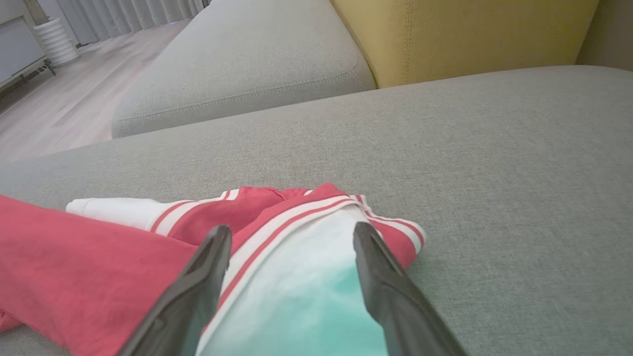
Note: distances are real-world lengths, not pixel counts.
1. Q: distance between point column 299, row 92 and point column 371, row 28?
About 19.7 cm
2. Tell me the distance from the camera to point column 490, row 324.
About 16.5 cm
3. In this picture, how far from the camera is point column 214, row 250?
About 9.0 cm
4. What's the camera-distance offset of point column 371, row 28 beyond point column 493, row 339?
About 47.3 cm
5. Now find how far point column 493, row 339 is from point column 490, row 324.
About 0.8 cm
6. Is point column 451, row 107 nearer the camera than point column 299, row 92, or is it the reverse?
Point column 451, row 107
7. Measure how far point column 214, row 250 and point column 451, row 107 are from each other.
About 32.7 cm
